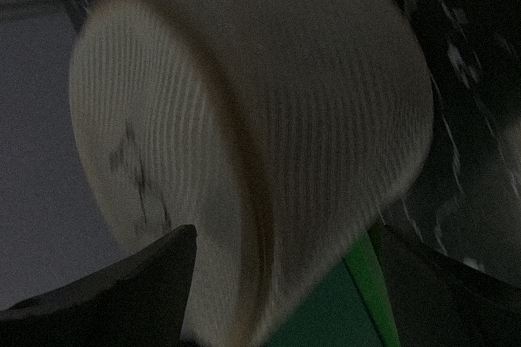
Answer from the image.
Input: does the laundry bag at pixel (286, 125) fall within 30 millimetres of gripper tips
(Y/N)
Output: N
